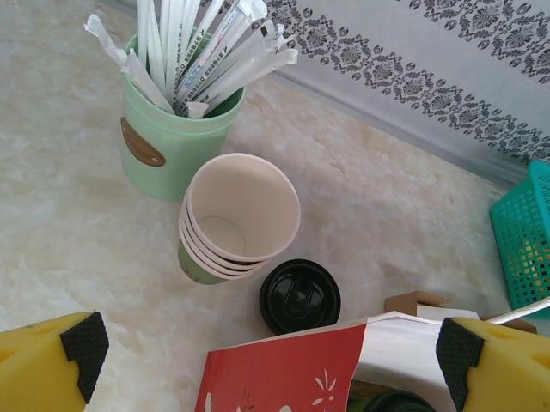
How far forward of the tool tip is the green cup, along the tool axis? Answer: around 22.2cm
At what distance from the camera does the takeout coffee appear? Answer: around 38.7cm
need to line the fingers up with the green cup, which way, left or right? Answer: left
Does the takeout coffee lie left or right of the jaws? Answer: right
